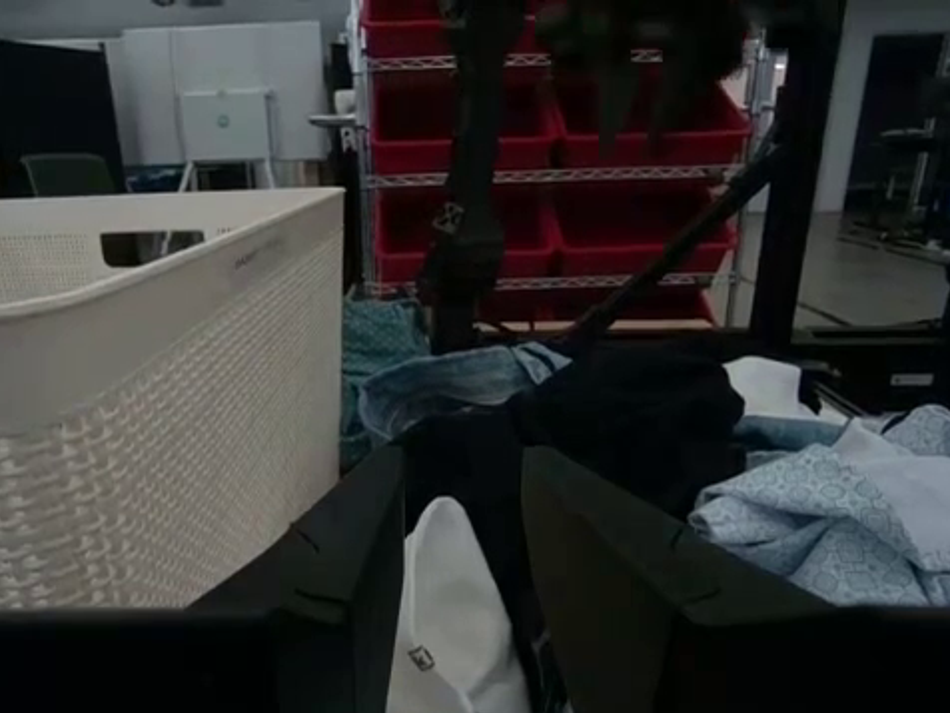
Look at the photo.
[request] Turning the image 90 degrees counterclockwise, in which half would the white bin @ x=54, y=418 land, bottom or top?
(A) top (B) bottom
[reply] B
[request] Stitching this image onto the right end of a panorama, would the white bin @ x=54, y=418 sit nearer the stitch line than the far edge?
(A) no (B) yes
[reply] B
